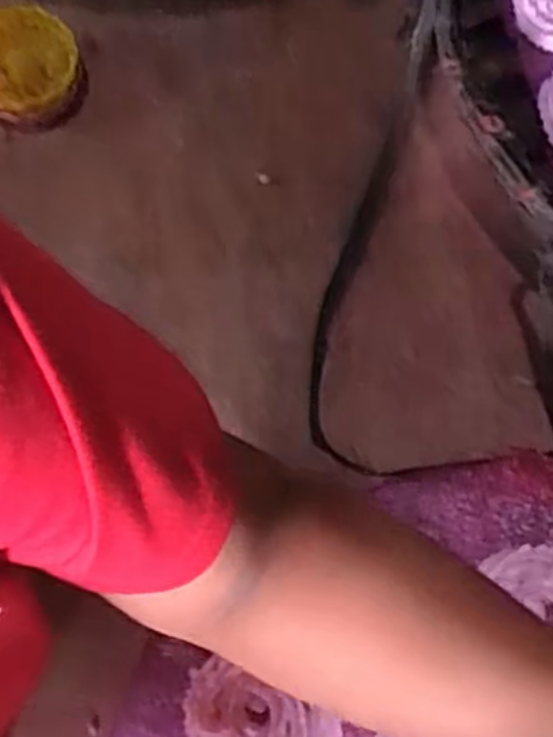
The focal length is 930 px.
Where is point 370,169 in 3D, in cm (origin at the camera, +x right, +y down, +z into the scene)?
(5.3, -11.3, 52.7)

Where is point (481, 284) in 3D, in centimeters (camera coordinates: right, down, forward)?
(11.4, -4.6, 51.0)

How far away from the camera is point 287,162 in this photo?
53.1cm

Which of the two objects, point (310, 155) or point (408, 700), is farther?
point (310, 155)

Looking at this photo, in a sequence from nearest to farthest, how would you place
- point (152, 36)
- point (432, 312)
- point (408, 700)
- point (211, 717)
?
point (408, 700) → point (211, 717) → point (432, 312) → point (152, 36)

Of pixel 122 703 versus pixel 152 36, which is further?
pixel 152 36

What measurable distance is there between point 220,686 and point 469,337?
0.732 feet

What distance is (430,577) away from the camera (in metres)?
0.359

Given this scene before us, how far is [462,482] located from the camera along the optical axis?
477 mm

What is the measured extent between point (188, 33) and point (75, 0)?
0.243 feet

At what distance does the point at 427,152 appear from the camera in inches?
20.69

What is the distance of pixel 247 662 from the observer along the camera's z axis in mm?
375

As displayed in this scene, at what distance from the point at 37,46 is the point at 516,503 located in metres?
0.365

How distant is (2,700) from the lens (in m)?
0.349

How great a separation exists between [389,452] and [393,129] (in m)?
0.186

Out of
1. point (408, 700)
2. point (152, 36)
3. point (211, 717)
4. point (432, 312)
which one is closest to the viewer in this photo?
point (408, 700)

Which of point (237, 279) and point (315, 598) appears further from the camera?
point (237, 279)

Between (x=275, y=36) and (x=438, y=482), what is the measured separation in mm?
279

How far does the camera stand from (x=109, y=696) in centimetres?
45.3

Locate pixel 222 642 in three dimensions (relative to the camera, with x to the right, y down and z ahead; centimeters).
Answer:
(-2.2, 11.1, 37.2)

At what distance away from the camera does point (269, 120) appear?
0.537 metres

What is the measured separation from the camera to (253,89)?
54.3cm

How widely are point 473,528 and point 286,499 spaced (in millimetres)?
148
